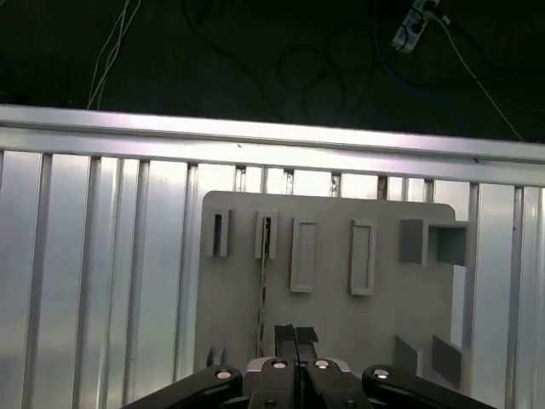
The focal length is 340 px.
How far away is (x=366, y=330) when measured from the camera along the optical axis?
0.888 ft

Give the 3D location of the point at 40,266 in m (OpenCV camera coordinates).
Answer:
(-0.189, 0.046, 0.274)

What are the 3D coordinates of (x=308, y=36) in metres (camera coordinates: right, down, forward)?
(0.126, -0.578, 1.119)

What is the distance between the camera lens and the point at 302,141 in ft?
0.922

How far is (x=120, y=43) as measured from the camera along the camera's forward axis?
1.110 metres

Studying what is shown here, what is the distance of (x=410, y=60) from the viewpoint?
44.27 inches

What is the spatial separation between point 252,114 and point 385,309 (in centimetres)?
93.5

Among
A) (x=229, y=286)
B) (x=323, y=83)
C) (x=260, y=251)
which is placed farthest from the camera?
(x=323, y=83)

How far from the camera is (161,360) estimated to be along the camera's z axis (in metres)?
0.274

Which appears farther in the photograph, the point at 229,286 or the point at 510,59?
the point at 510,59

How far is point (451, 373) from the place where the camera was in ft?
0.807

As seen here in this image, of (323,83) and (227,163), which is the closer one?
(227,163)

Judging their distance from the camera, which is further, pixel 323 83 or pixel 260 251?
pixel 323 83

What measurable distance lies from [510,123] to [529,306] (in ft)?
3.616

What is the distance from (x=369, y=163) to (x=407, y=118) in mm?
953

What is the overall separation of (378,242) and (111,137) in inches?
9.26

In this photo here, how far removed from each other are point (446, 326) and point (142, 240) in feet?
0.851

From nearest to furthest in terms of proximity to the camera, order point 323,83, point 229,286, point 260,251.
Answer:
point 260,251 → point 229,286 → point 323,83

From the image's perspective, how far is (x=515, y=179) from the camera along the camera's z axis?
286 mm

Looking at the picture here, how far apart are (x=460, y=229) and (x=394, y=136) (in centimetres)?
9.2

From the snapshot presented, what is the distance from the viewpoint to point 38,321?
27.2cm

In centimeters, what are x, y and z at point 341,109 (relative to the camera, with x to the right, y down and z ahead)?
(23.4, -33.1, 111.4)

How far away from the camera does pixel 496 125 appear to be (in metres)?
1.132
